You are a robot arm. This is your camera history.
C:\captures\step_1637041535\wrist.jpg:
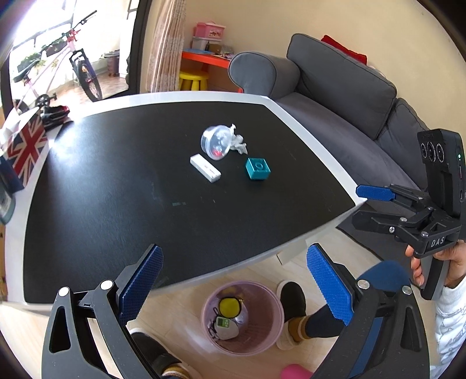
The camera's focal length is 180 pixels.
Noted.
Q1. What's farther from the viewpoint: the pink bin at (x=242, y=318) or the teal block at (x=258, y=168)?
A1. The pink bin.

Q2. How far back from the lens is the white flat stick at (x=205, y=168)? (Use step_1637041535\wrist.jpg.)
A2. 27.9 centimetres.

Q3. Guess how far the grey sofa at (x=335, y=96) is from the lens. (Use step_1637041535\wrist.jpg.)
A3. 86.8 centimetres.

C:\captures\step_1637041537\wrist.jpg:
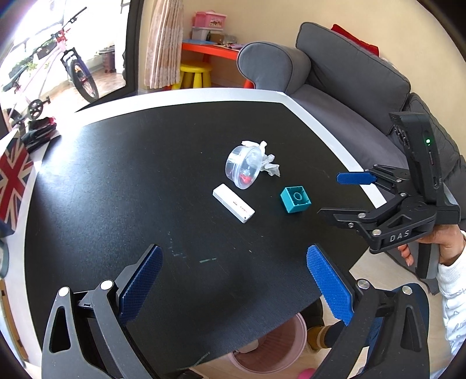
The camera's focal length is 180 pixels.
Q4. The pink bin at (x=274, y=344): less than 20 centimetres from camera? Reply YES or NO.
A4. NO.

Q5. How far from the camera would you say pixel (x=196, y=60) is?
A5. 116.0 centimetres.

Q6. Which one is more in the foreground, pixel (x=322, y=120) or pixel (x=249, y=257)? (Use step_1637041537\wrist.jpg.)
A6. Pixel (x=249, y=257).

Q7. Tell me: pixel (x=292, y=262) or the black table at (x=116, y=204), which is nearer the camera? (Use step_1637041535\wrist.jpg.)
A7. The black table at (x=116, y=204).

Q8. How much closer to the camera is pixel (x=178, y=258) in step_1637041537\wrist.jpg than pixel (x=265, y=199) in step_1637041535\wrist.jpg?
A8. 10.5 centimetres.

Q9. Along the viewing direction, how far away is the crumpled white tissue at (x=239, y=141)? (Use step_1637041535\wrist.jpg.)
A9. 33.4 centimetres.

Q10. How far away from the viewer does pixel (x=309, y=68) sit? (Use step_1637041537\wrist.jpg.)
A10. 78.2 centimetres.

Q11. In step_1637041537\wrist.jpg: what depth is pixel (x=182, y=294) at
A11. 15.7 centimetres.

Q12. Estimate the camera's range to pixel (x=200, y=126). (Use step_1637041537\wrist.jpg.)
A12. 31.9 centimetres.

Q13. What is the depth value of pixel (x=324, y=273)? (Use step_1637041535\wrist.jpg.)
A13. 8.5 centimetres.

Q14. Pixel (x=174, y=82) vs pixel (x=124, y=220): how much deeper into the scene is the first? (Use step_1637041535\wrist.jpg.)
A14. 94.6 centimetres.

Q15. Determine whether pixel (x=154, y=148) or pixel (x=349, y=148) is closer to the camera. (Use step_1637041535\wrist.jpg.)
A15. Pixel (x=154, y=148).

